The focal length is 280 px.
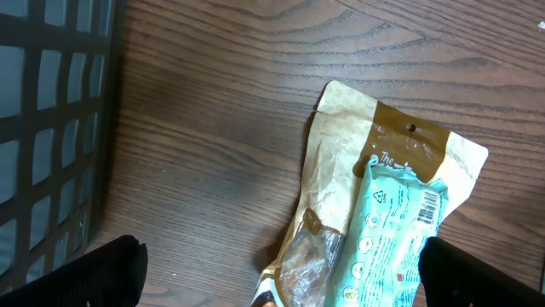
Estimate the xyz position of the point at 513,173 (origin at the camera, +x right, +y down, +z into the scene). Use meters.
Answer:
(0.212, 0.017, 0.243)

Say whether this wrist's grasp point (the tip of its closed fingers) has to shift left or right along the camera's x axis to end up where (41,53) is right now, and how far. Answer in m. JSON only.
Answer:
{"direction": "left", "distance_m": 0.094}

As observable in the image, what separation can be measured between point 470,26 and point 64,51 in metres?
0.266

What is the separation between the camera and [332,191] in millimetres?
212

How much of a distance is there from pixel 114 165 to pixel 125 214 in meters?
0.047

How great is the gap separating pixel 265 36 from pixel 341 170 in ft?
0.382

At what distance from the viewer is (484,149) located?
0.775 feet

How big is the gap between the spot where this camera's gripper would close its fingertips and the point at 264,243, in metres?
0.169

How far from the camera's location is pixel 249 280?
268 mm

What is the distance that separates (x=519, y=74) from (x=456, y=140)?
0.227 feet

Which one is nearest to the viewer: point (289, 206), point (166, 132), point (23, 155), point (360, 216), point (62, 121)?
point (23, 155)

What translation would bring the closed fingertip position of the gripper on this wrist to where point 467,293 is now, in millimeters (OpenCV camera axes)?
(51, 3, -24)

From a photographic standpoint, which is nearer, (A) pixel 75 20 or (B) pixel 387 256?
(A) pixel 75 20

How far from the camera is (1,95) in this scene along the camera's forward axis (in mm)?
98

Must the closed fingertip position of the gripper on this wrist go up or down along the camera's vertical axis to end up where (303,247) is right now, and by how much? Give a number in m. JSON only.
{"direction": "down", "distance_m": 0.041}

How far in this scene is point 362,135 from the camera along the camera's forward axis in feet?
0.696

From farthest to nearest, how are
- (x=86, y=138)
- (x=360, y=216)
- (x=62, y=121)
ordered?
(x=360, y=216)
(x=86, y=138)
(x=62, y=121)

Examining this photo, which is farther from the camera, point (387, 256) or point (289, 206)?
point (289, 206)

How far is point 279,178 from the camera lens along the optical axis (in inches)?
9.45

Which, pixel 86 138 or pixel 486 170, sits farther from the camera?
pixel 486 170

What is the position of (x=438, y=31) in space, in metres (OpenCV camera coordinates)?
(0.126, -0.094, 0.210)

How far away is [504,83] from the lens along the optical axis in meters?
0.222

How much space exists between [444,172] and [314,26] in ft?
0.522

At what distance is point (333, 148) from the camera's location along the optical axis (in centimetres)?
21.1

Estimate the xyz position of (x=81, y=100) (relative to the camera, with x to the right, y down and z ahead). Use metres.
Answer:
(-0.107, -0.030, 0.153)

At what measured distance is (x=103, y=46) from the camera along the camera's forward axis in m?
0.163

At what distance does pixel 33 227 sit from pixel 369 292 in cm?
21.3
